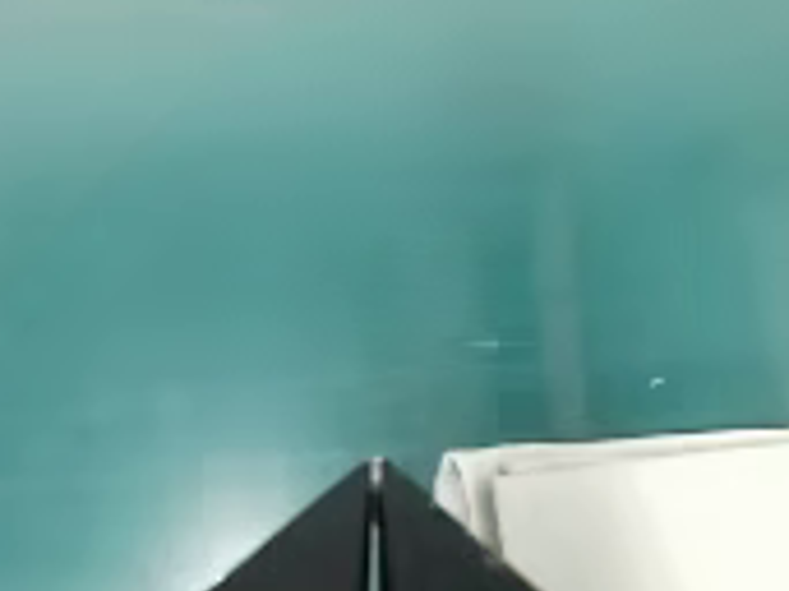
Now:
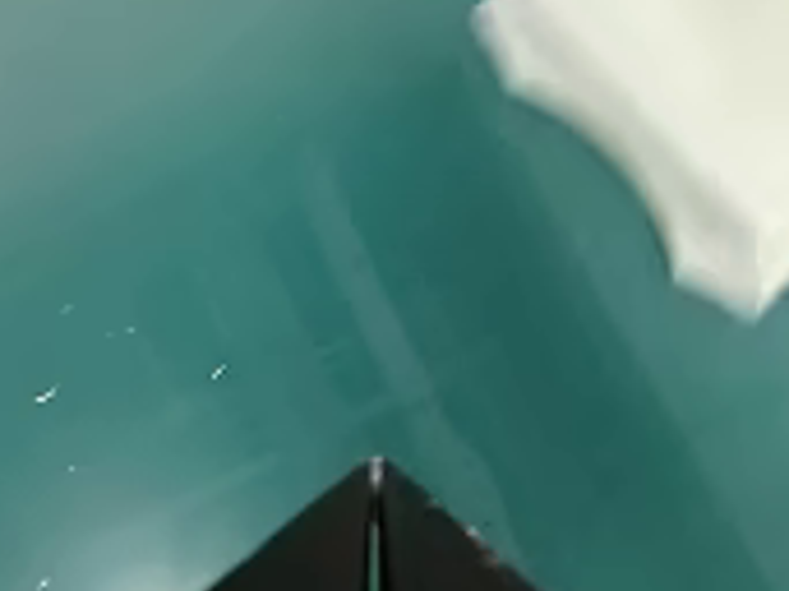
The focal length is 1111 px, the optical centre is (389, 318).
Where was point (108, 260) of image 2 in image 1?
[575, 247]
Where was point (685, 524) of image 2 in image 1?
out of view
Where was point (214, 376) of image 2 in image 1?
[645, 390]
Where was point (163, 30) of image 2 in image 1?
[686, 51]
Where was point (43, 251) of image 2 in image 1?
[517, 218]
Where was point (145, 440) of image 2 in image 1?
[563, 426]
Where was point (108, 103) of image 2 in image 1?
[615, 103]
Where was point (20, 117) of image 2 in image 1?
[530, 89]
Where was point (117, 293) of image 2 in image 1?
[575, 280]
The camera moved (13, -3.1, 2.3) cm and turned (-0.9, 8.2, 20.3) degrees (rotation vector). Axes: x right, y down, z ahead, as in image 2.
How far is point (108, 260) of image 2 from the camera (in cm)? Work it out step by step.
Same point in image 1: (575, 247)
Lens distortion: small
Corrected for the turn = (575, 247) rotated by (0.9, -8.2, -20.3) degrees = (379, 199)
Shift in x = 379 − 108 = 271 px
Pixels from centre = 379 − 389 = -10 px
Depth = (focal length × move right − pixels from centre × move ahead) / shift = (1111 × 13 − (-10) × 2.3) / 271 = (14443 − (-23)) / 271 = 14466 / 271 = 53.4 cm
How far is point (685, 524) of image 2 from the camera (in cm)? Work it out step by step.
Same point in image 1: out of view, so can't triangulate
Estimated depth ≈ 47.5 cm
